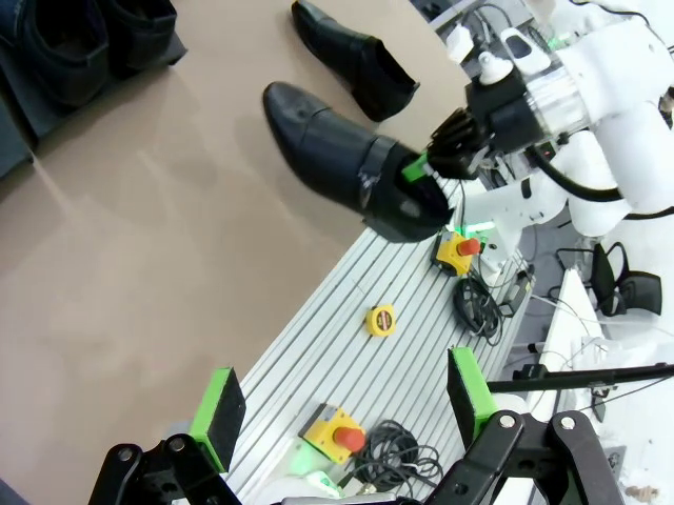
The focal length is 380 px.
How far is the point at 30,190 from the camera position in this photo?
325 millimetres

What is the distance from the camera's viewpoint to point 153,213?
0.411 metres

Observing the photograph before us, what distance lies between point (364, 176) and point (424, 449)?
635 millimetres

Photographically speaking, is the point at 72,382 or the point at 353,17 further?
the point at 353,17

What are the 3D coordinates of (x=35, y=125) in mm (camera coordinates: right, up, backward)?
(-308, 134, -284)

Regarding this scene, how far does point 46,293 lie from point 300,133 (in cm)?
33.9

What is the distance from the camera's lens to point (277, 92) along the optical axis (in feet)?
1.397

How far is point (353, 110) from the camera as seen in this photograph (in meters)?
0.626

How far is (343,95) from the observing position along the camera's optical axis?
24.47 inches

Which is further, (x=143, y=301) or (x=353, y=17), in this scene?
(x=353, y=17)

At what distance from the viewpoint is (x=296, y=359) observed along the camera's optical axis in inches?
24.97

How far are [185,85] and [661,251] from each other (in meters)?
3.662

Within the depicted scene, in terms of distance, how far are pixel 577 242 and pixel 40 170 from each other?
396.8 centimetres

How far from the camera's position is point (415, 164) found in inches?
17.47

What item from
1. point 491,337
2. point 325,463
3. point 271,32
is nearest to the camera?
point 271,32

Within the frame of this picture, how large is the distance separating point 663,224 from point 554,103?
11.690 ft

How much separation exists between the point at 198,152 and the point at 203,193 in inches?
2.21

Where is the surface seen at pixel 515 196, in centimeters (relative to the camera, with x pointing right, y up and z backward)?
(41.4, 14.5, -82.6)

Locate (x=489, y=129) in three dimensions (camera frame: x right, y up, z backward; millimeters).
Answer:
(159, 135, -369)

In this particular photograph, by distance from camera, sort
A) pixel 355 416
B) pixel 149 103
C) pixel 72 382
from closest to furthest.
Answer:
pixel 72 382
pixel 149 103
pixel 355 416

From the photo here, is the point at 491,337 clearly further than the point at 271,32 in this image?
Yes

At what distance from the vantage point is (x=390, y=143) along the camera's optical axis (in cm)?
43.1

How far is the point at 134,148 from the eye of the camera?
1.337ft
